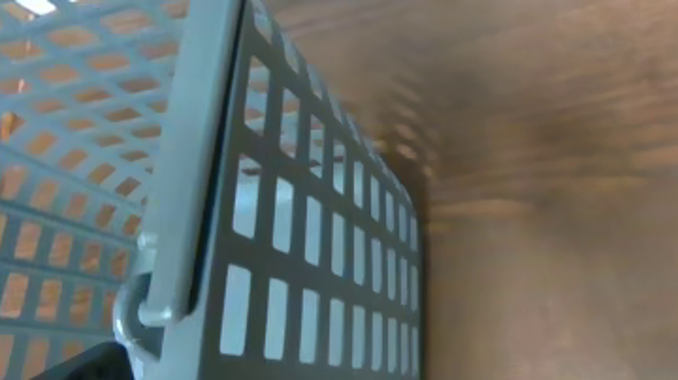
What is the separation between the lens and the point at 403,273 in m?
0.347

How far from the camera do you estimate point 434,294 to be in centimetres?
40.9

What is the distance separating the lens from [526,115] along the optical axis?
1.361 feet

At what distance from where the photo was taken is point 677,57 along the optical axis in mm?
374

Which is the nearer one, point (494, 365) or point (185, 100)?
point (185, 100)

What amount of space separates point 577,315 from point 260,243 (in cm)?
23.8

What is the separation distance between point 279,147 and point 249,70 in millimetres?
30

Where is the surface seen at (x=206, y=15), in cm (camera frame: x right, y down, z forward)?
(-3.5, -4.7, 17.0)

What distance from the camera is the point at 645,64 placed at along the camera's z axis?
383 millimetres

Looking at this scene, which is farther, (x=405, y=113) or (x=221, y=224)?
(x=405, y=113)

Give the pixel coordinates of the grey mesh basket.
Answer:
(300, 315)

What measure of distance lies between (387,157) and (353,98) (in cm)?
6.3

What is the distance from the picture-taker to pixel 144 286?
15.0cm

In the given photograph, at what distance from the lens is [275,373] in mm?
206

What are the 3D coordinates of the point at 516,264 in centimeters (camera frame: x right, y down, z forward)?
(11.6, 4.8, 38.7)

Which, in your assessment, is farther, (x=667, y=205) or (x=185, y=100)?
(x=667, y=205)

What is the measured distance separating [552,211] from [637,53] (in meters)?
0.125

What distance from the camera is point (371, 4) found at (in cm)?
51.4
